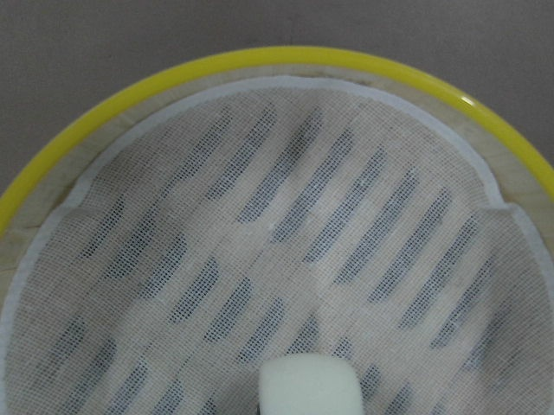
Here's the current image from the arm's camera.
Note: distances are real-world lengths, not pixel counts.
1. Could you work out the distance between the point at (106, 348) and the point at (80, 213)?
5.5 cm
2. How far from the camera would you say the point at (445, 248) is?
16.6 cm
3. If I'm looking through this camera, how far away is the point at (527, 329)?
16.0 cm
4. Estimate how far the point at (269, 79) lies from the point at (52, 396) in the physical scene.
14.3 cm
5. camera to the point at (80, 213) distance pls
15.0 cm
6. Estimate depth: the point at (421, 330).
16.6 cm
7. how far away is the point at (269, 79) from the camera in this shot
14.2 cm
